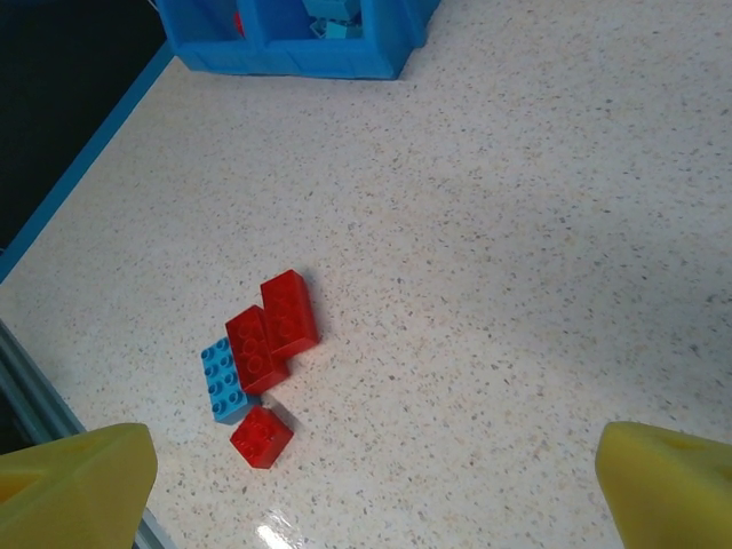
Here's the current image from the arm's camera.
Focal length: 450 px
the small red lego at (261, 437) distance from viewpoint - 31.2 cm
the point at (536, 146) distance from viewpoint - 34.3 cm
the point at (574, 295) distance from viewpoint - 28.7 cm
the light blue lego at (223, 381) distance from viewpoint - 34.6 cm
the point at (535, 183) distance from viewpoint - 33.1 cm
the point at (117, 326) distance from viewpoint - 45.8 cm
